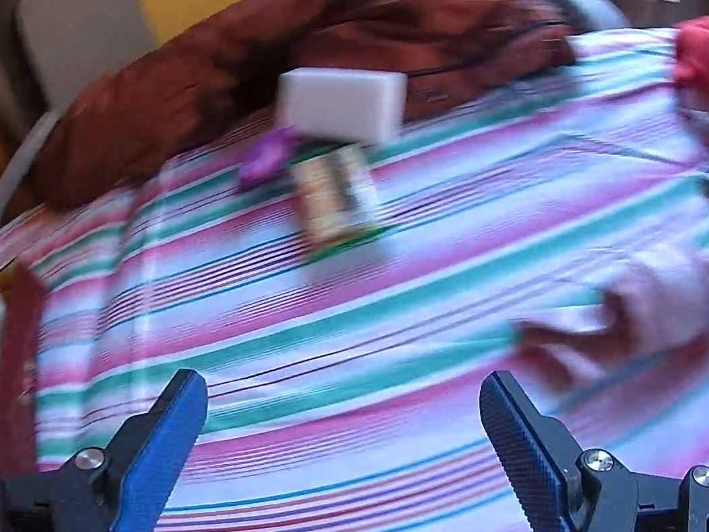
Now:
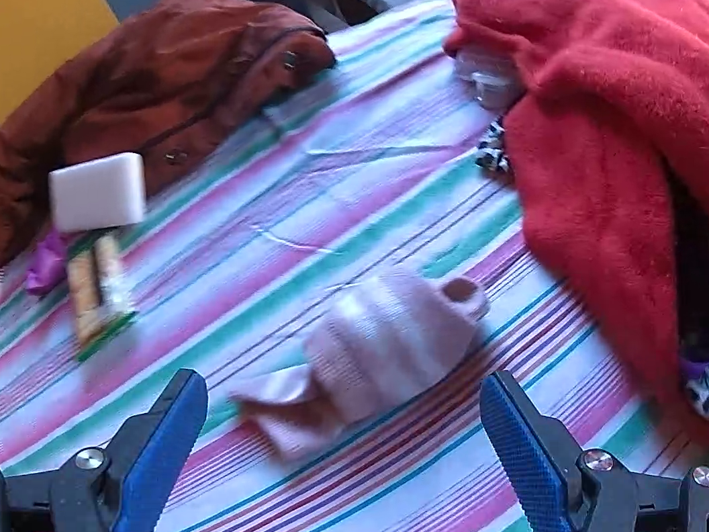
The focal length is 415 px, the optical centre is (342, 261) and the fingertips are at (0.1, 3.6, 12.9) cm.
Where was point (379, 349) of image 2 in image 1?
[673, 300]
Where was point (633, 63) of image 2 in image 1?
out of view
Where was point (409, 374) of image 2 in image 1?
[686, 326]
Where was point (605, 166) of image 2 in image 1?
out of view
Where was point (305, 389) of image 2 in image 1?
[611, 322]
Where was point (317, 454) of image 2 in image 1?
[595, 386]
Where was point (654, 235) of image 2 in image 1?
out of view
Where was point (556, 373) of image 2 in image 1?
out of view
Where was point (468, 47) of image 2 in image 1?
[692, 87]
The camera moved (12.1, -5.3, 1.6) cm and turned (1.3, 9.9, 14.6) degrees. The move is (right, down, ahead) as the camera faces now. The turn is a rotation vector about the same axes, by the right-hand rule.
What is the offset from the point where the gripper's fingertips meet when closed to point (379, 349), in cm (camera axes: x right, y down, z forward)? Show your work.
Same point in image 1: (673, 300)
Lens distortion: too large to triangulate
Estimated depth ≈ 16.8 cm
Right of the camera = (x - centre x) * depth / focal length = (379 - 342) * 16.8 / 415 = 1.5 cm
Down from the camera = (y - centre y) * depth / focal length = (349 - 261) * 16.8 / 415 = 3.6 cm
From the fingertips = (right, down, depth) - fingertips = (1.5, 3.6, 16.8) - (0.1, 3.6, 12.9) = (1.4, 0.0, 3.9) cm
Would closing now pinch that exact spot? no
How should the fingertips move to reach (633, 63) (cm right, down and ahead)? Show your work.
Same point in image 1: out of view, so can't triangulate
Estimated depth ≈ 14.0 cm
Right of the camera ≈ 13.5 cm
Down from the camera ≈ -9.2 cm
From the fingertips = (right, down, depth) - fingertips = (13.5, -9.2, 14.0) - (0.1, 3.6, 12.9) = (13.4, -12.8, 1.1) cm
Would closing now pinch that exact spot? no
